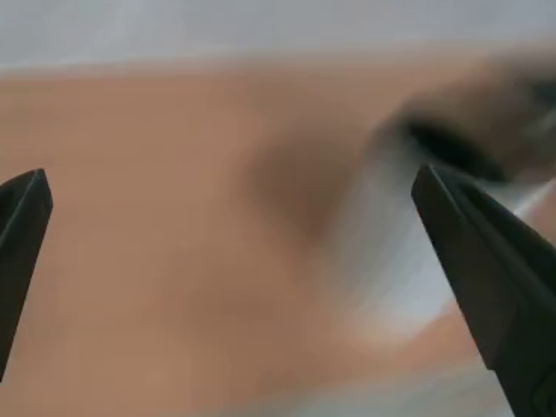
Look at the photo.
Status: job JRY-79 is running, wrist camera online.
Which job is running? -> Job JRY-79
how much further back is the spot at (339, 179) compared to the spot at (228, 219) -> around 11.9 cm
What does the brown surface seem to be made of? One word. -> Wood
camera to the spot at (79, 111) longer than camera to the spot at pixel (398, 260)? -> yes
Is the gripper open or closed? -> The gripper is open.
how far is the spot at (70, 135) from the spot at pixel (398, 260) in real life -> around 48.9 cm
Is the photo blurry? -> Yes, much of it is.
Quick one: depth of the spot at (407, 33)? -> around 101.4 cm
